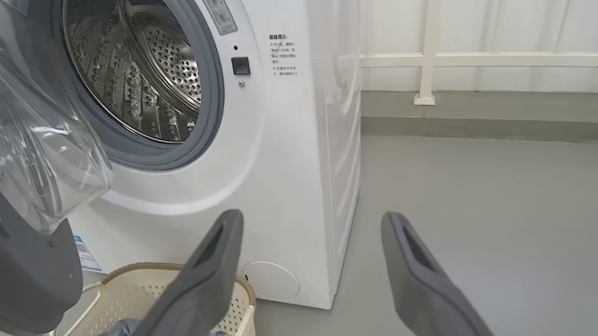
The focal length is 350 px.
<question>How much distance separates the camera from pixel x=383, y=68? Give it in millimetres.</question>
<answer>1226 millimetres</answer>
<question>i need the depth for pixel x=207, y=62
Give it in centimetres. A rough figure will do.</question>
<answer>43 centimetres</answer>
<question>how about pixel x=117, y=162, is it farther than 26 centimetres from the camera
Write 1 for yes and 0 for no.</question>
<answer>1</answer>
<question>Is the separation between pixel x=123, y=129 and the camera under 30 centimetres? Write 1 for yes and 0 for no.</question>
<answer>0</answer>
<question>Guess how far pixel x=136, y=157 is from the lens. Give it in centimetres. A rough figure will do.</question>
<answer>56 centimetres</answer>
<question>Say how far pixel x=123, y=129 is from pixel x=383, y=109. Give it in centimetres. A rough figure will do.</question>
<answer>84 centimetres</answer>
